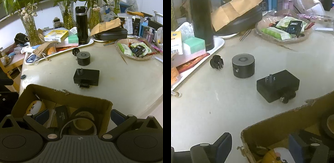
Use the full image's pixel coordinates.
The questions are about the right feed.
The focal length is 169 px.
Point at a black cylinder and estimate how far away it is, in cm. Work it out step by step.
Pixel: (243, 65)
Edge pixels: (232, 66), (254, 66)
Size in the image = 254 - 232 = 22 px
Real size: about 5.6 cm
Distance = focal length * real size / size in the image = 169 * 5.6 / 22 = 43.0 cm
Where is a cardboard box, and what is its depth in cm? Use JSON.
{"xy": [275, 122], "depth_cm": 24.2}
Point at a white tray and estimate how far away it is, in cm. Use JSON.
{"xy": [216, 49], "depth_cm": 50.6}
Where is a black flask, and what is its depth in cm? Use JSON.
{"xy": [201, 15], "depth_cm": 45.0}
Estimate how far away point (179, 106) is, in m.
0.354
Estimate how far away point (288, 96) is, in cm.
35.3
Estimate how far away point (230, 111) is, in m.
0.344
